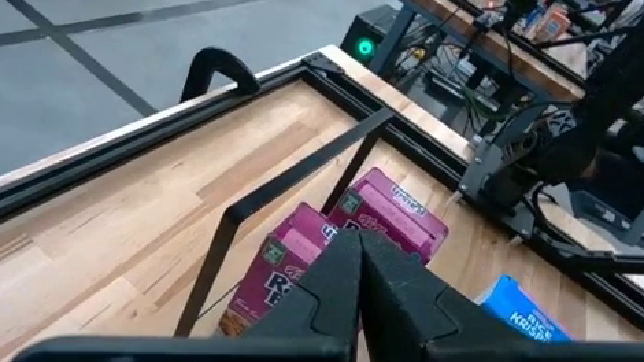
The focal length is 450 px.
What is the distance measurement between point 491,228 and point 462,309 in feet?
2.11

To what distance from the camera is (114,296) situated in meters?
0.36

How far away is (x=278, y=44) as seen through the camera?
2.81 meters

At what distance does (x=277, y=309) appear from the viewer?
66 mm

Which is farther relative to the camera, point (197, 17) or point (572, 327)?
point (197, 17)

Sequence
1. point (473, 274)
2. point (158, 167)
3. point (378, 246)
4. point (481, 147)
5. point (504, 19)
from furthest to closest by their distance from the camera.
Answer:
point (504, 19)
point (481, 147)
point (473, 274)
point (158, 167)
point (378, 246)

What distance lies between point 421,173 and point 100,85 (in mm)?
1661

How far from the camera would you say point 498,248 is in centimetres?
63.8

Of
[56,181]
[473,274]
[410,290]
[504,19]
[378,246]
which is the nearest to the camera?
[410,290]

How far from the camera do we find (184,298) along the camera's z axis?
1.265 feet

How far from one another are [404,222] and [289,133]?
0.34 m

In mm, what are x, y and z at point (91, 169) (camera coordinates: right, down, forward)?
(-223, -11, 426)

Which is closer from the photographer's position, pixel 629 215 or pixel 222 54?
pixel 222 54

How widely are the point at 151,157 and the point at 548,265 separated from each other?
1.888 ft

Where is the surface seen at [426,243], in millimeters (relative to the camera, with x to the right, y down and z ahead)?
(71, 42, 301)

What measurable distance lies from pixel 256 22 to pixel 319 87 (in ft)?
7.78

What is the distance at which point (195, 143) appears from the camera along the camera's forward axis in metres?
0.53

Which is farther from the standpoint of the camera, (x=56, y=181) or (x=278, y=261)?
(x=56, y=181)

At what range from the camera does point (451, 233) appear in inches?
24.27

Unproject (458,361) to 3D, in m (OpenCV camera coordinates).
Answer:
(0.015, 0.020, 0.050)

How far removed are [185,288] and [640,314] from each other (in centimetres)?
63.6

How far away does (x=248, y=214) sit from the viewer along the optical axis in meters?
0.23

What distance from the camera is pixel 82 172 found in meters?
0.42
